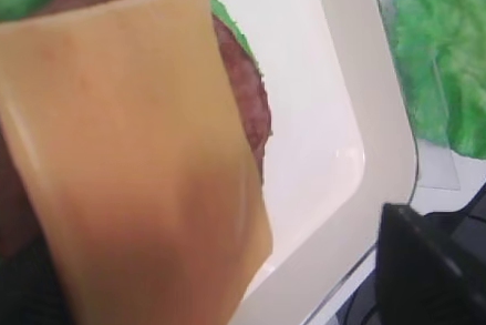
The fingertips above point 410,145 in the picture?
no
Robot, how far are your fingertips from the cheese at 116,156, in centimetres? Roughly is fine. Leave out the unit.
3
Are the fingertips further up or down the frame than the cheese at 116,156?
down
